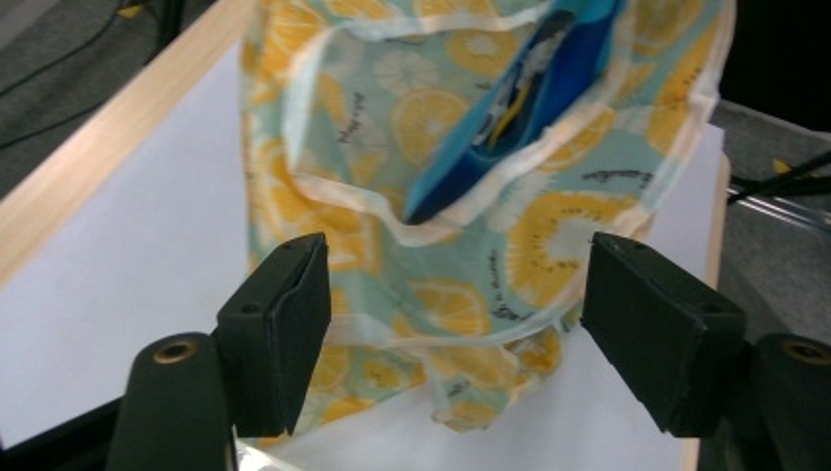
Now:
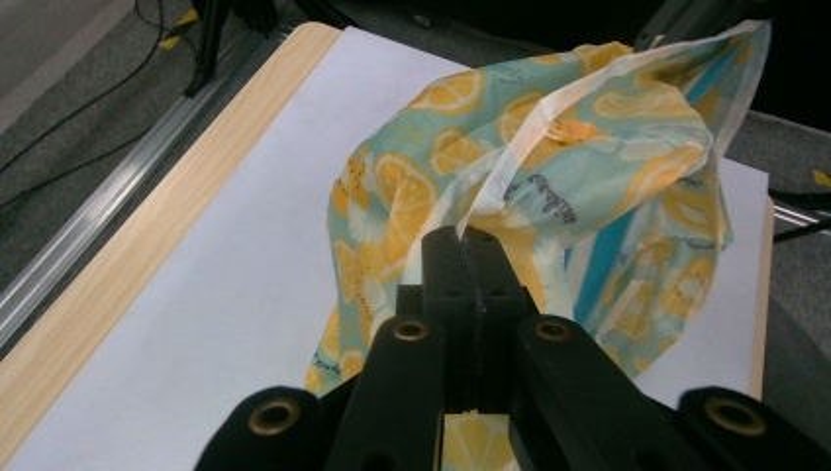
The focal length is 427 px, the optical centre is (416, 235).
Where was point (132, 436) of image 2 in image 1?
[38, 380]
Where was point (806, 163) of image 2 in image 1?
[767, 153]
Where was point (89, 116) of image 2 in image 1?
[39, 84]
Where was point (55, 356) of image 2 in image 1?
out of view
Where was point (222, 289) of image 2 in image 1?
[151, 229]
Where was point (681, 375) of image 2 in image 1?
hidden
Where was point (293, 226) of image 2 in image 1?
[232, 167]
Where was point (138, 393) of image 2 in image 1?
[48, 335]
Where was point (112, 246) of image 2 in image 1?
[31, 185]
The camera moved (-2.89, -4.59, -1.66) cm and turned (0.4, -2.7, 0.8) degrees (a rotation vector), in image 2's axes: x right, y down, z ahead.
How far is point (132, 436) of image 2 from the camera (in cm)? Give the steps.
Same point in image 1: (38, 380)
Lens distortion: small
Corrected for the turn = (38, 380) rotated by (-0.4, 2.7, -0.8) degrees = (74, 383)
Shift in x = 74 - 132 = -58 px
Pixels from centre = 74 - 416 = -342 px
Depth = (focal length * move right - pixels from centre * move ahead) / shift = (427 * (-2.89) - (-342) * (-1.66)) / (-58) = (-1234.03 - 567.72) / (-58) = -1801.75 / (-58) = 31.1 cm
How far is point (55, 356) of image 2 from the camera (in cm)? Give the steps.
Same point in image 1: out of view, so can't triangulate
Depth by eye ≈ 33.8 cm
